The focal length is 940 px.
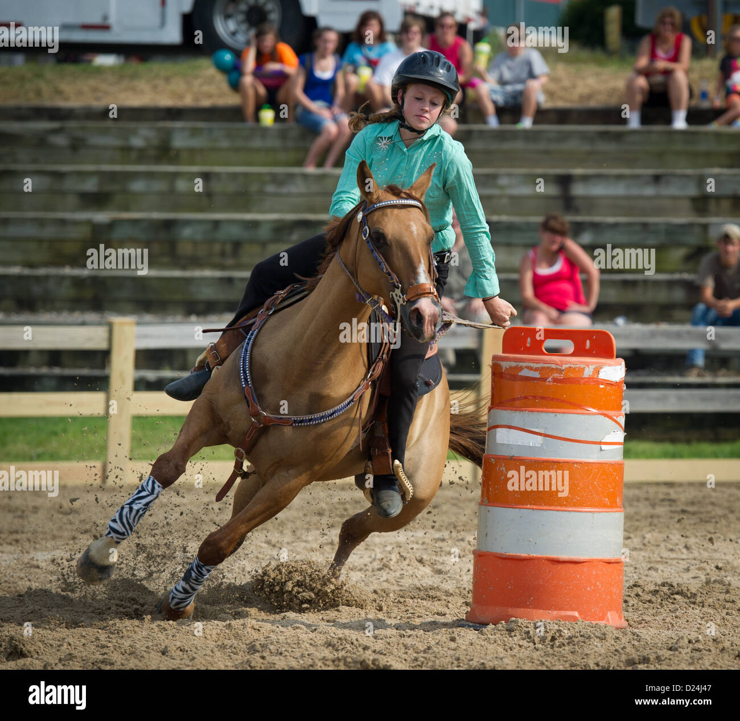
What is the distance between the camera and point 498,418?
4629 mm

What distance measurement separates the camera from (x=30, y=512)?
719 centimetres

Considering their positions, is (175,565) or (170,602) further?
(175,565)

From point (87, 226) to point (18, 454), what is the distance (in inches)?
165

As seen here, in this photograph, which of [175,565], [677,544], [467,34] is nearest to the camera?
[175,565]

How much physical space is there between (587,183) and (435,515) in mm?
6191

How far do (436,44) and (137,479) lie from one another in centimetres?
774

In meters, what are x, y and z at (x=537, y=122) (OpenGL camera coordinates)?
(2.50, 3.56, -14.06)

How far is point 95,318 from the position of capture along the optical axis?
10.9 m

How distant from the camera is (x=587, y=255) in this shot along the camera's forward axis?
10.5 metres

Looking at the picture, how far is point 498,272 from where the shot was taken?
11.4 meters

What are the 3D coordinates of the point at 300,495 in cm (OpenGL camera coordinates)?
(-61, -119, -831)

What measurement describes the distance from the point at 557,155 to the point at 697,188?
190 cm

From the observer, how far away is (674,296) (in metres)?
11.2

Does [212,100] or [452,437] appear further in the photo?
[212,100]

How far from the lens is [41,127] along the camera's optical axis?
13.0 metres

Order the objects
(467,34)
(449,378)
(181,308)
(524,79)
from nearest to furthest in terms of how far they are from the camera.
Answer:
(449,378) → (181,308) → (524,79) → (467,34)

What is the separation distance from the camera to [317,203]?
12070 millimetres

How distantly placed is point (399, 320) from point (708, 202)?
31.6ft

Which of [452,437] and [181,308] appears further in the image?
[181,308]

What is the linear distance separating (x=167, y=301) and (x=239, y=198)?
1.87 metres

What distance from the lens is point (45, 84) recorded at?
60.3ft

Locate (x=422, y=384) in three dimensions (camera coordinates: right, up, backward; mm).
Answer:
(277, -129, -4961)
